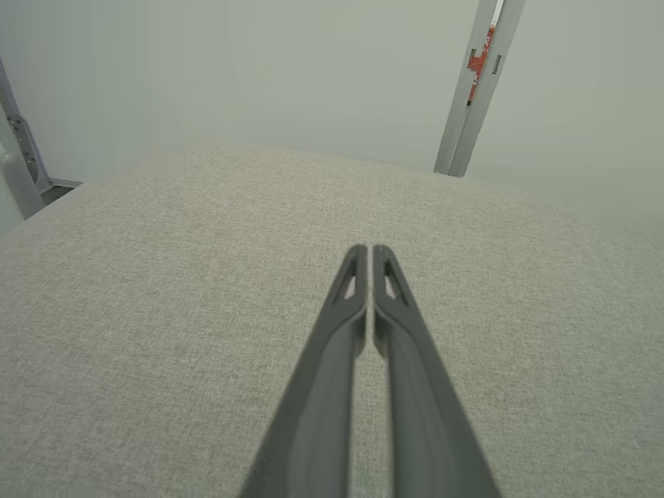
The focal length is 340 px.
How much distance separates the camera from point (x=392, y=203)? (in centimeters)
35.5 centimeters from the camera.
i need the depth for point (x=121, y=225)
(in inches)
11.9 inches, roughly.
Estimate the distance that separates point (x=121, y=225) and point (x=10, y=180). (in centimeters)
It comes to 55.0 centimeters.
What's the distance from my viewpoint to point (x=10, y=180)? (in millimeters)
Close to 644 millimeters.
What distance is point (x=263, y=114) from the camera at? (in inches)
Around 29.2 inches.
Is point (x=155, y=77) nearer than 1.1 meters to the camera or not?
yes
